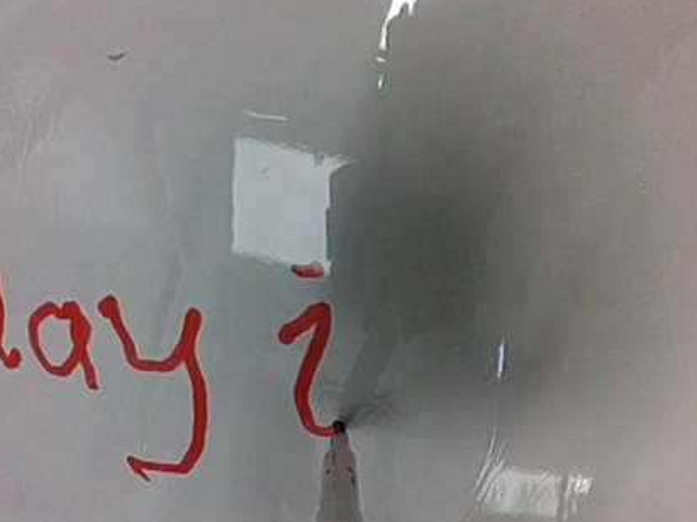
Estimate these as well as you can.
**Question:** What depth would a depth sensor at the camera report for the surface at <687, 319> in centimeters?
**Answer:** 12.8 centimeters

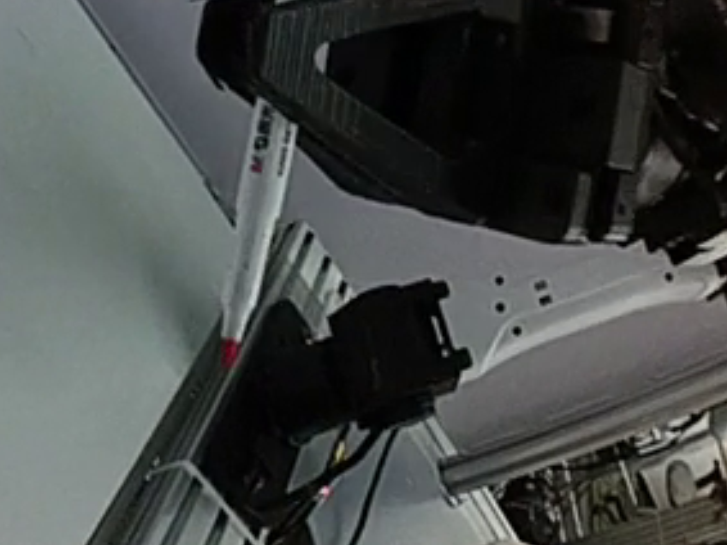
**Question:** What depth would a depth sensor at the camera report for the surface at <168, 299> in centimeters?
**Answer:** 59.3 centimeters

